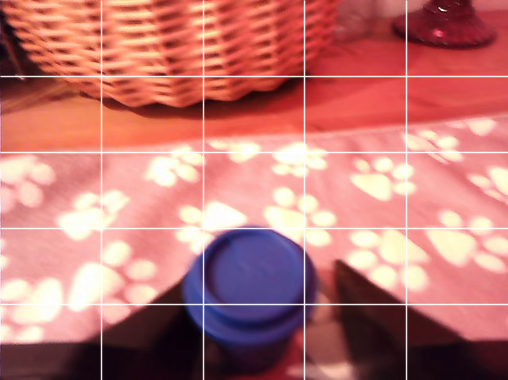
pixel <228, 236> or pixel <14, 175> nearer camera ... Pixel <228, 236>.
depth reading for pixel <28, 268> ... 15 centimetres.
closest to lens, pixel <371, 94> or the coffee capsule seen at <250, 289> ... The coffee capsule seen at <250, 289>.
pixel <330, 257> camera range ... 15 centimetres.
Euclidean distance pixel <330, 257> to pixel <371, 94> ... 15 centimetres.
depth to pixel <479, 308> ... 13 centimetres.
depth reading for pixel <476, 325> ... 13 centimetres.
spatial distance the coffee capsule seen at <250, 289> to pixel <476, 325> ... 9 centimetres.
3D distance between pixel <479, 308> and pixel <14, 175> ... 21 centimetres.
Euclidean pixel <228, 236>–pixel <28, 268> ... 10 centimetres.
